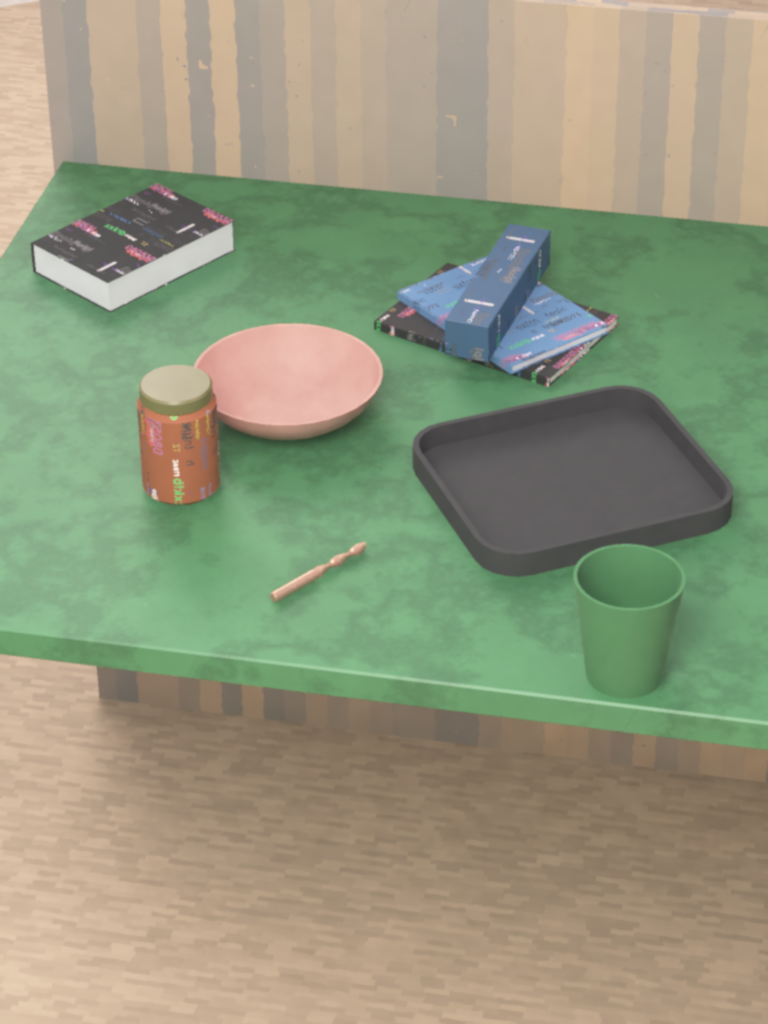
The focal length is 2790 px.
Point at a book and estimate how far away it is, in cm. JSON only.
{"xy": [132, 247], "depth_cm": 286.6}
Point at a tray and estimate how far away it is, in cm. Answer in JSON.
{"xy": [570, 479], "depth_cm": 257.0}
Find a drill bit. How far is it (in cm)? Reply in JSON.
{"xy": [315, 573], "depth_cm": 244.4}
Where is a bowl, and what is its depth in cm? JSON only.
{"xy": [290, 379], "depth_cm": 271.1}
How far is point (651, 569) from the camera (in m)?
2.317
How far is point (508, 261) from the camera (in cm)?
278.8
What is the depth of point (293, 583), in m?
2.431
